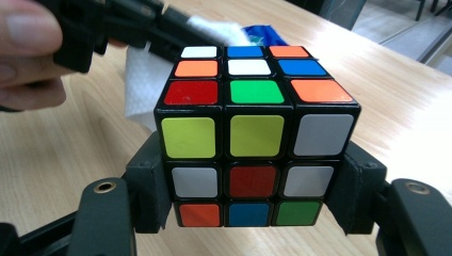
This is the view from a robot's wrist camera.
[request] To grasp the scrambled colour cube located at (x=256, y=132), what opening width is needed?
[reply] About 2.2 inches.
